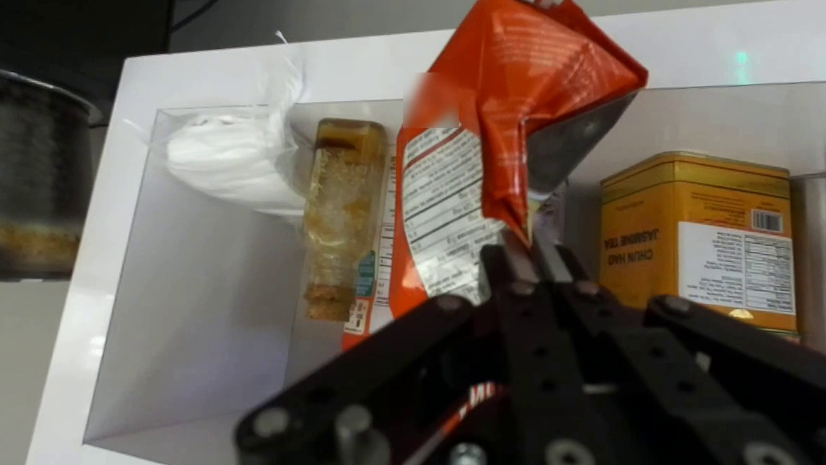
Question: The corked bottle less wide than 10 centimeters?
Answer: yep

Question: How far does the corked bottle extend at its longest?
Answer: 11.9 centimeters

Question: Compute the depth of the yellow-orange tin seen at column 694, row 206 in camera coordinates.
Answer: 30.6 centimeters

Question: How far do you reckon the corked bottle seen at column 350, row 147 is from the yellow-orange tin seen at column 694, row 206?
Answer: 20.7 centimeters

